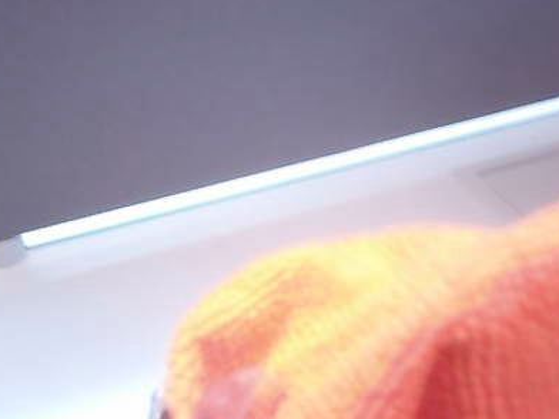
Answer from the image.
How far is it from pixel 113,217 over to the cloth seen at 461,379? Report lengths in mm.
Roughly 358 millimetres in a straight line.
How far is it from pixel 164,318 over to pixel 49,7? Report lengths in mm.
Roughly 178 millimetres in a straight line.
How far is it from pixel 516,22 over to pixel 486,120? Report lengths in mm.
Roughly 81 millimetres in a straight line.
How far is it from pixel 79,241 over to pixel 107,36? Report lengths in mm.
Roughly 147 millimetres in a straight line.
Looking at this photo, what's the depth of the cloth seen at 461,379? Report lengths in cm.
Looks like 11.1 centimetres.
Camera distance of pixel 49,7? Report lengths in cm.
It's roughly 31.2 centimetres from the lens.
